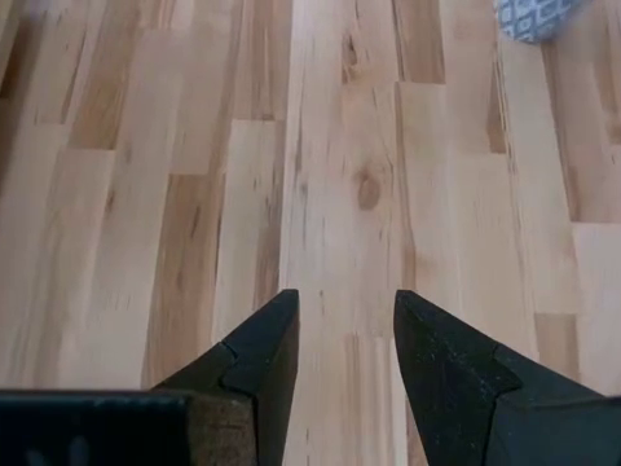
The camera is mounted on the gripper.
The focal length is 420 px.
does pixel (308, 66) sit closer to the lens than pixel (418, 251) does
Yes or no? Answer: no
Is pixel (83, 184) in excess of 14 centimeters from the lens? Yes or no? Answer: yes
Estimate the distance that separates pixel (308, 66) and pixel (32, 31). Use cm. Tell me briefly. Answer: Estimated: 23.8 centimeters.
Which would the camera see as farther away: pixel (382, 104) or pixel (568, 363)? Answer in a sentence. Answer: Pixel (382, 104) is farther.
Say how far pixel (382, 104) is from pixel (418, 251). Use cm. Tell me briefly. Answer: Estimated: 12.7 centimeters.
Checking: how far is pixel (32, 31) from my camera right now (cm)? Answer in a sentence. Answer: It's 35.8 centimeters away.
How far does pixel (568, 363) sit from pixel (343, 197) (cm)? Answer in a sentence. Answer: I'd say 19.6 centimeters.
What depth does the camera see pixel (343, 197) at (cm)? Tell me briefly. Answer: 31.9 centimeters, roughly.
